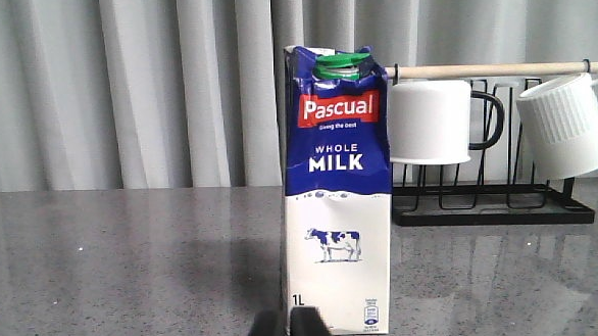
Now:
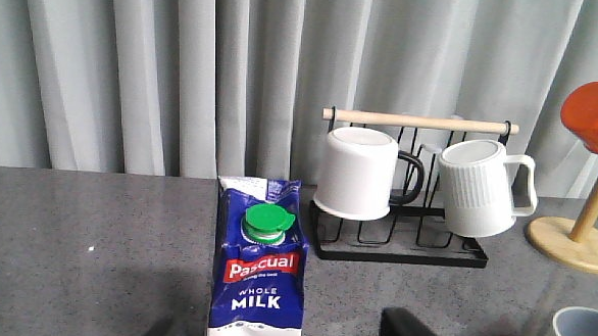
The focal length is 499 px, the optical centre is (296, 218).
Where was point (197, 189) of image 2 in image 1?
[264, 191]
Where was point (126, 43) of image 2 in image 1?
[189, 54]
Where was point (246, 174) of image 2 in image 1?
hidden
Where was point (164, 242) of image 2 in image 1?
[234, 224]
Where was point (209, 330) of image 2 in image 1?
[286, 199]
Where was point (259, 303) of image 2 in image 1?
[339, 165]
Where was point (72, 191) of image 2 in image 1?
[143, 199]
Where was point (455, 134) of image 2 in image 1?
[530, 80]
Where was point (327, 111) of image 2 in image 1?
[388, 68]
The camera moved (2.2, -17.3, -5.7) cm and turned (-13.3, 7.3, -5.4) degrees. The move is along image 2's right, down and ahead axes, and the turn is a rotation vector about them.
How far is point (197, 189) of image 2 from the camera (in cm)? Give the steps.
In image 1: (264, 191)
Lens distortion: small
Without the rotation = (264, 191) rotated by (13.3, -7.3, 5.4) degrees = (205, 63)
Disparity in y = 63 - 189 = -126 px
Pixels from centre = 63 - 218 = -155 px
Depth = (focal length * move down - pixels from centre * move ahead) / disparity = (499 * (-17.3) - (-155) * (-5.7)) / (-126) = (-8632.7 - 883.5) / (-126) = -9516.2 / (-126) = 75.5 cm
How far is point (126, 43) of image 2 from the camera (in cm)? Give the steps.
In image 1: (189, 54)
Lens distortion: small
Without the rotation = (189, 54) rotated by (13.3, -7.3, 5.4) degrees = (128, -112)
Disparity in y = -112 - 43 = -155 px
Pixels from centre = -112 - 218 = -330 px
Depth = (focal length * move down - pixels from centre * move ahead) / disparity = (499 * (-17.3) - (-330) * (-5.7)) / (-155) = (-8632.7 - 1881) / (-155) = -10513.7 / (-155) = 67.8 cm
